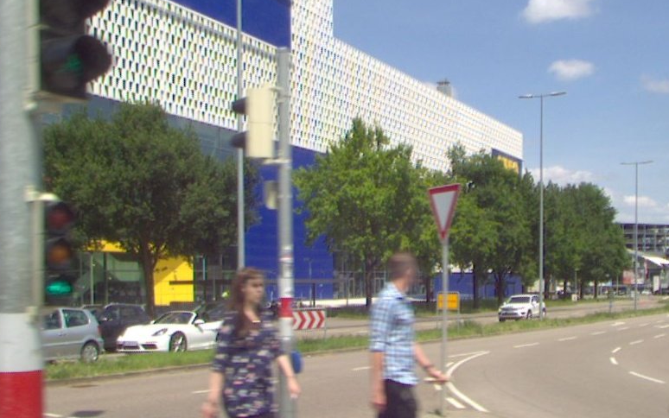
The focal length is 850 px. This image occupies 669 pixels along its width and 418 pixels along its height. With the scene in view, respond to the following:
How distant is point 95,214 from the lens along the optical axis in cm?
3770

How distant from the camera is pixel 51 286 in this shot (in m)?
3.62

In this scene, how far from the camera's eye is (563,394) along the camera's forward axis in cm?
1523

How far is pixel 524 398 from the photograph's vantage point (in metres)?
14.5

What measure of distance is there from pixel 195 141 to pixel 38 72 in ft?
141

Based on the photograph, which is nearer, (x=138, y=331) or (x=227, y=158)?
(x=138, y=331)

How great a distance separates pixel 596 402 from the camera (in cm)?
1395

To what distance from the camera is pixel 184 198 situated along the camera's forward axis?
4577cm

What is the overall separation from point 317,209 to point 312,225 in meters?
1.96

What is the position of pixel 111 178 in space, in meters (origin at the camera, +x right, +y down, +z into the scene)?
(-9.94, -1.27, 38.59)

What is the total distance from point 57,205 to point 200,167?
134 feet

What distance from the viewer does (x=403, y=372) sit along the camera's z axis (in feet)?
20.1

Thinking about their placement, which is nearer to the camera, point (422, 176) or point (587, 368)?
point (587, 368)

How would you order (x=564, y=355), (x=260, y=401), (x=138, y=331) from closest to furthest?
(x=260, y=401) → (x=138, y=331) → (x=564, y=355)

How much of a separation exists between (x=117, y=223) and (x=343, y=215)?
26436 millimetres

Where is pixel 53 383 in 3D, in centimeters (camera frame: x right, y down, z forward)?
(-127, 77, 381)

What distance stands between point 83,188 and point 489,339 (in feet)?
62.3

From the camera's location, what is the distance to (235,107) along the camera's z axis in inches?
275

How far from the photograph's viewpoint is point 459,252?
7395 centimetres

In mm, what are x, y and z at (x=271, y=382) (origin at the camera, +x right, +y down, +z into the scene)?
(-448, 1205, 6036)

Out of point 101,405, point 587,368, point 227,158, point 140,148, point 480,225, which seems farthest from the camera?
point 480,225

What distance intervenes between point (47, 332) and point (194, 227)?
1395 inches

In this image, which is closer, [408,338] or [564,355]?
[408,338]
